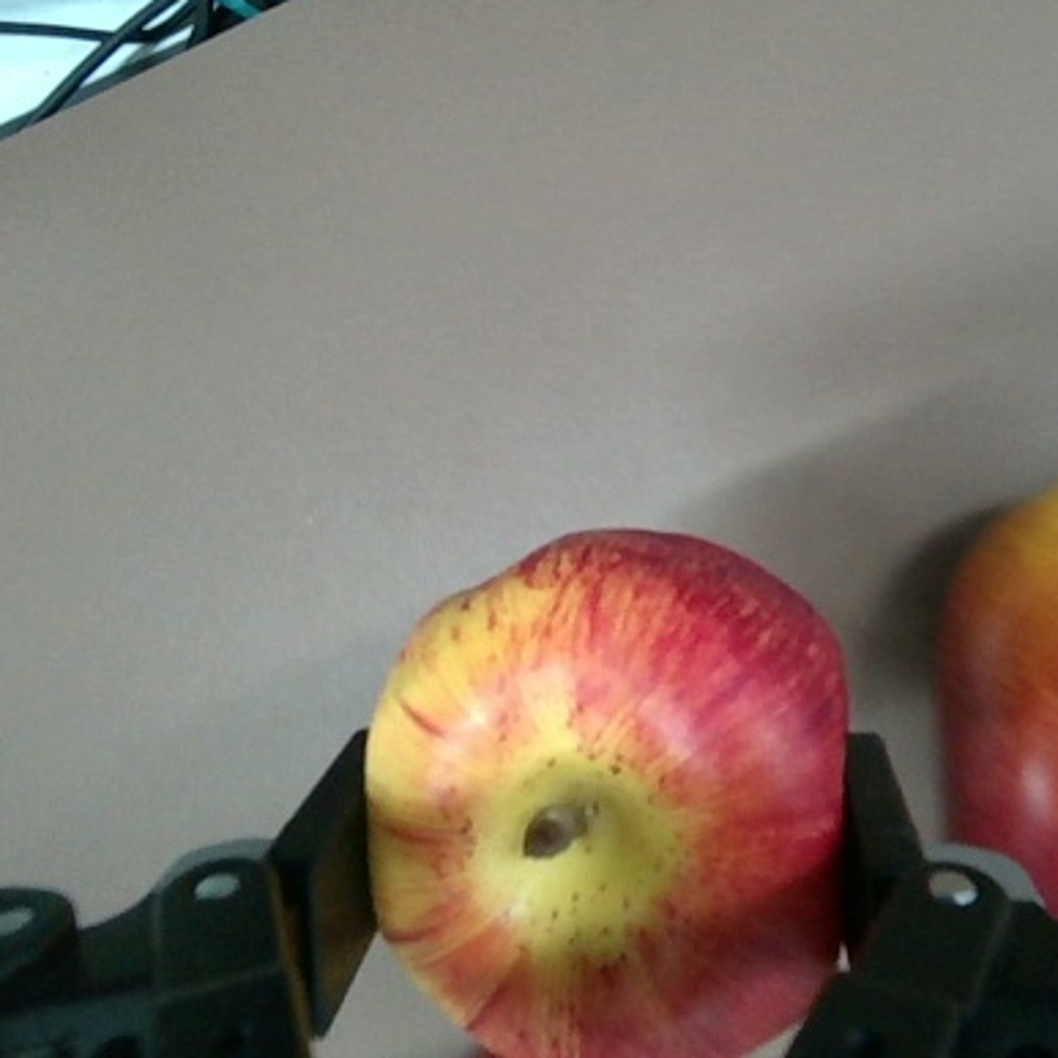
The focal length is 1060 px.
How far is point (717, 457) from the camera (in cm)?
29.6
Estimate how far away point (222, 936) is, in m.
0.10
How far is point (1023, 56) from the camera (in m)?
0.29
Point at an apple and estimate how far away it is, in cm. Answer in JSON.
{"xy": [608, 731], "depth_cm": 12.4}
